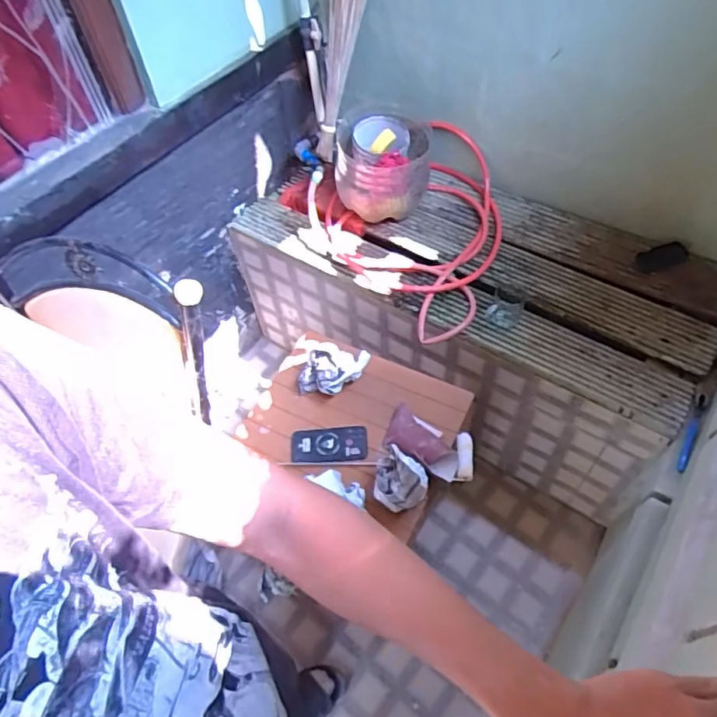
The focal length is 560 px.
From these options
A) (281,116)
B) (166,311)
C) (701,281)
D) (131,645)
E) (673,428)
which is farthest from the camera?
(281,116)

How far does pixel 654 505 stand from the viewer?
3.567ft

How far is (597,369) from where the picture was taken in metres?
1.227

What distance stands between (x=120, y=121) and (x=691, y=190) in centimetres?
127.9

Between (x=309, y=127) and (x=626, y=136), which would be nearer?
(x=626, y=136)

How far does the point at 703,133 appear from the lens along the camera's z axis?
4.037ft

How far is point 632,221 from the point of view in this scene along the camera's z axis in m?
1.408

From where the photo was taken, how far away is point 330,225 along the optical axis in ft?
4.915

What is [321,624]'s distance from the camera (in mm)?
1460

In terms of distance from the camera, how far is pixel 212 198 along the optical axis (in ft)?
4.702

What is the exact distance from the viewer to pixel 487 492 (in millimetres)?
1644

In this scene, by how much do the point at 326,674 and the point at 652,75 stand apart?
5.218ft

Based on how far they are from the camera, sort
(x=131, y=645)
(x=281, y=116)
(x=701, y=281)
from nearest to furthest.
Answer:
(x=131, y=645)
(x=701, y=281)
(x=281, y=116)

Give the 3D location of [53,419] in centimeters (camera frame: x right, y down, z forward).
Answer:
(-15.6, 3.1, 28.4)

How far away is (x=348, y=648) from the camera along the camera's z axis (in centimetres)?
143.2

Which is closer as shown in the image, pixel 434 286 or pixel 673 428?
pixel 673 428

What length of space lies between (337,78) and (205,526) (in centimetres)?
121.3

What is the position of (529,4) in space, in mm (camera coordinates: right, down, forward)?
(376, -777, 1222)

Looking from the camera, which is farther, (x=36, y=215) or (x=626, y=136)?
(x=626, y=136)

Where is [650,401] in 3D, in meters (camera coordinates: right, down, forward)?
(0.616, 0.091, 1.176)

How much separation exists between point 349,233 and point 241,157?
13.56 inches

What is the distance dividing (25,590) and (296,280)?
1.330 meters

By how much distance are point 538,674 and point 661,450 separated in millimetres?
943
